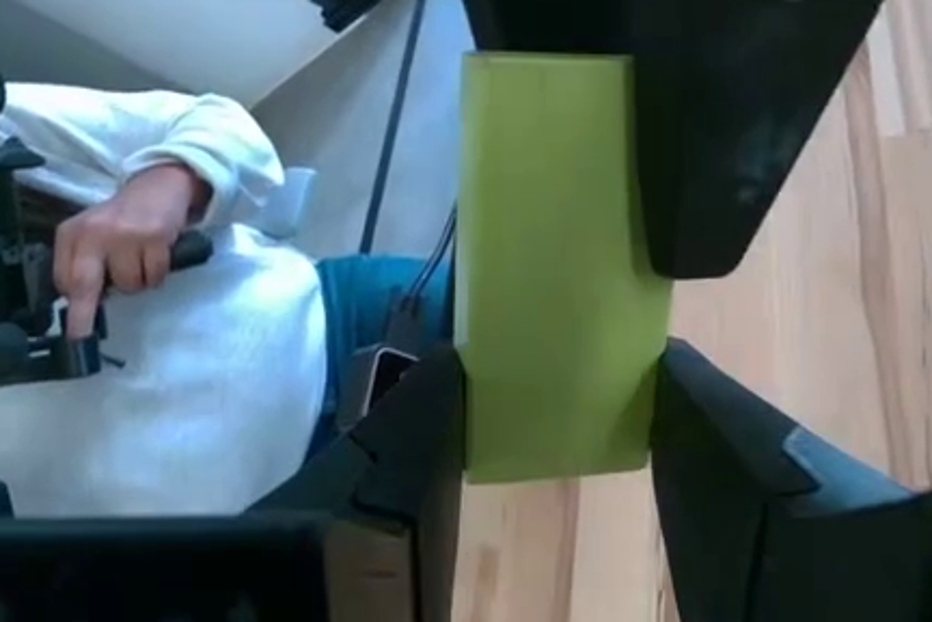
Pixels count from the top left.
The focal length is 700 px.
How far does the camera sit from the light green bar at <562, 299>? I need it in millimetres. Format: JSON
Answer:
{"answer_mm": 93}
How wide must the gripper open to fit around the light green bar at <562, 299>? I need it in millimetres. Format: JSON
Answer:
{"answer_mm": 25}
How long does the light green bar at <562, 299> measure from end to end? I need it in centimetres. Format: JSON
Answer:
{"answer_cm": 5.7}
